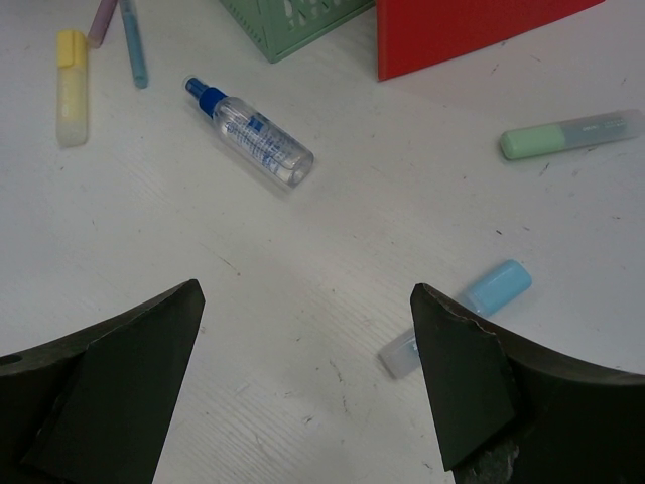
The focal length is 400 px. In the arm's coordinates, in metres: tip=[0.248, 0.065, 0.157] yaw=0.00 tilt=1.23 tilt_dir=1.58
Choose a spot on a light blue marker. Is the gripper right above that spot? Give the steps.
Light blue marker: at (128, 14)
Where the gripper would land: (318, 338)
Gap right in the image ≈ -0.185 m
Gap up in the image ≈ 0.300 m
Image right, in the arm's axes = (cos(yaw), sin(yaw)) = (cos(0.00), sin(0.00)) = (1.000, 0.000)
Image up, in the arm's axes = (-sin(yaw), cos(yaw)) = (0.000, 1.000)
Move = gap right × image right + gap up × image up = -0.185 × (1.000, 0.000) + 0.300 × (0.000, 1.000) = (-0.185, 0.300) m
New position = tip + move = (0.248, 0.065) + (-0.185, 0.300) = (0.063, 0.365) m
Length of the move = √((-0.185)² + 0.300²) = 0.352 m
Lined up (within 0.02 m)? 0.352 ≥ 0.02, so no
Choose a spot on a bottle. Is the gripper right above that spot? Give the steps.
Bottle: at (243, 128)
Where the gripper would land: (318, 338)
Gap right in the image ≈ -0.061 m
Gap up in the image ≈ 0.159 m
Image right, in the arm's axes = (cos(yaw), sin(yaw)) = (cos(0.00), sin(0.00)) = (1.000, 0.000)
Image up, in the arm's axes = (-sin(yaw), cos(yaw)) = (0.000, 1.000)
Move = gap right × image right + gap up × image up = -0.061 × (1.000, 0.000) + 0.159 × (0.000, 1.000) = (-0.061, 0.159) m
New position = tip + move = (0.248, 0.065) + (-0.061, 0.159) = (0.187, 0.224) m
Length of the move = √((-0.061)² + 0.159²) = 0.170 m
Lined up (within 0.02 m)? 0.170 ≥ 0.02, so no
